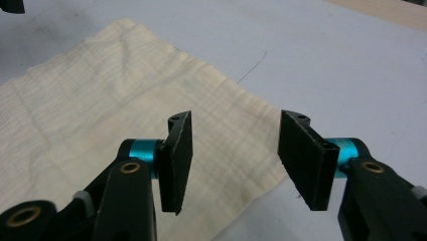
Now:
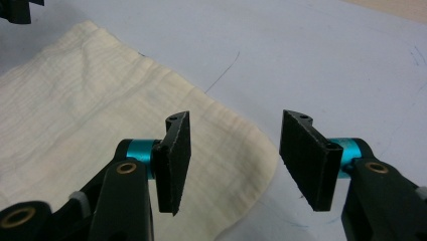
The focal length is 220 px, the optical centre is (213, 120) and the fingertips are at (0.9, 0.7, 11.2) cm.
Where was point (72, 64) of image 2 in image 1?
[112, 54]
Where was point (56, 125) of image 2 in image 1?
[99, 105]
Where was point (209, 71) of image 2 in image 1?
[240, 66]
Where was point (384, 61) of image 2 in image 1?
[397, 65]
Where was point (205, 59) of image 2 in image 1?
[236, 55]
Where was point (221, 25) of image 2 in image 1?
[249, 27]
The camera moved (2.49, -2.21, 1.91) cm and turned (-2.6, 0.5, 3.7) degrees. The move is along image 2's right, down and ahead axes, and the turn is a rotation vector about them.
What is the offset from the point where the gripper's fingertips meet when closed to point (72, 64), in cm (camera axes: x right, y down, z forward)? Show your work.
In image 1: (112, 54)
Lens distortion: small
Corrected for the turn = (112, 54) rotated by (2.6, -0.5, -3.7) degrees = (104, 50)
Parallax in x = 104 - 72 = 32 px
Pixels from centre = 104 - 213 = -109 px
Depth = (focal length * move right - pixels from centre * move ahead) / parallax = (220 * 2.49 - (-109) * 1.91) / 32 = (547.8 - (-208.19)) / 32 = 755.99 / 32 = 23.6 cm
Right of the camera ≈ -15.3 cm
Down from the camera ≈ -6.0 cm
Offset = (right, down, depth) - fingertips = (-15.3, -6.0, 23.6) - (0.9, 0.7, 11.2) = (-16.2, -6.7, 12.4) cm
Is that point where the fingertips would close? no
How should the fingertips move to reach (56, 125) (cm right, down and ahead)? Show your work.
In image 1: (99, 105)
Lens distortion: small
Corrected for the turn = (99, 105) rotated by (2.6, -0.5, -3.7) degrees = (95, 102)
Parallax in x = 95 - 56 = 39 px
Pixels from centre = 95 - 213 = -118 px
Depth = (focal length * move right - pixels from centre * move ahead) / parallax = (220 * 2.49 - (-118) * 1.91) / 39 = (547.8 - (-225.38)) / 39 = 773.18 / 39 = 19.8 cm
Right of the camera = (x - centre x) * depth / focal length = (56 - 213) * 19.8 / 220 = -14.1 cm
Down from the camera = (y - centre y) * depth / focal length = (125 - 120) * 19.8 / 220 = 0.5 cm
Offset = (right, down, depth) - fingertips = (-14.1, 0.5, 19.8) - (0.9, 0.7, 11.2) = (-15.0, -0.2, 8.6) cm
Is that point where the fingertips would close? no
